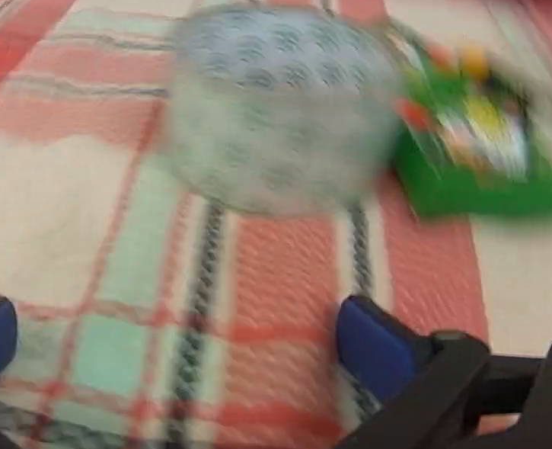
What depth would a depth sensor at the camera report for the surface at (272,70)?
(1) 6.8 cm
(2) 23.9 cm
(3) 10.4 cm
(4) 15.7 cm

2

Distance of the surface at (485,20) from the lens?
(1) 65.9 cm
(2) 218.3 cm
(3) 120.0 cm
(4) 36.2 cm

4

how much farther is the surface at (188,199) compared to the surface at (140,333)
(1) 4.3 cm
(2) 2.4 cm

1

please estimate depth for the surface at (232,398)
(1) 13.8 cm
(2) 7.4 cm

1

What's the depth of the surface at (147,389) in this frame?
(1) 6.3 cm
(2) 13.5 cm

2

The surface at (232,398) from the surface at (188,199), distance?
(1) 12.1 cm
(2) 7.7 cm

2

